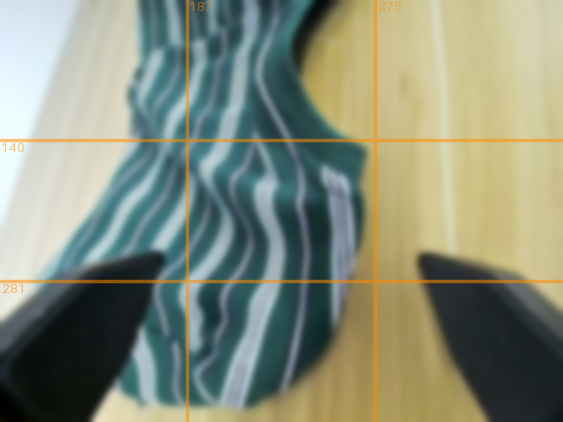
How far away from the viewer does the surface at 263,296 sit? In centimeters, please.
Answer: 12.0 cm
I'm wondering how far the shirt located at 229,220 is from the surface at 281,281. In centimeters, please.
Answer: 4.9 cm
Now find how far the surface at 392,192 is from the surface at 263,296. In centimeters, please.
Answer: 7.1 cm
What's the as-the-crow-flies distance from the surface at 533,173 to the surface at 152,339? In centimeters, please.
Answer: 18.4 cm
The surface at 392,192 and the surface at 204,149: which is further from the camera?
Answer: the surface at 204,149
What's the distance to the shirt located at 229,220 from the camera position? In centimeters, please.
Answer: 14.4 cm
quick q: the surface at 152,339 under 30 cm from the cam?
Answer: yes
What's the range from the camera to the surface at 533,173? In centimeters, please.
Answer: 8.5 cm
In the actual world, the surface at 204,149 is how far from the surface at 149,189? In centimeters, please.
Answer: 6.5 cm
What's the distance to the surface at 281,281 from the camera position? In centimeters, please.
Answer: 11.7 cm
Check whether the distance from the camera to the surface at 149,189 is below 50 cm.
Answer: yes
